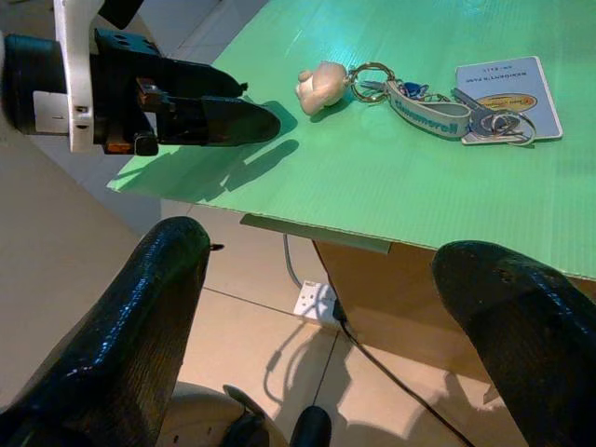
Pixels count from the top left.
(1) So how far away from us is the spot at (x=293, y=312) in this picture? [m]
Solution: 0.77 meters
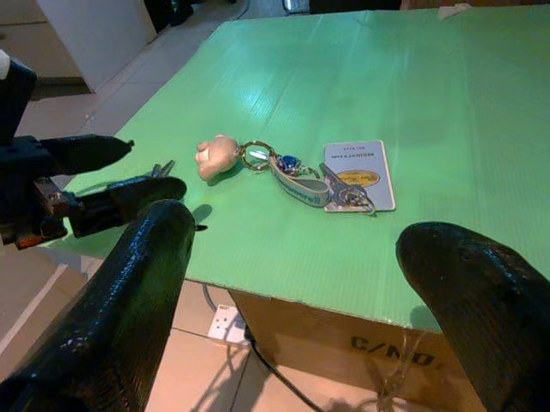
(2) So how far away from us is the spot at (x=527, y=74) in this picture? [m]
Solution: 0.33 meters
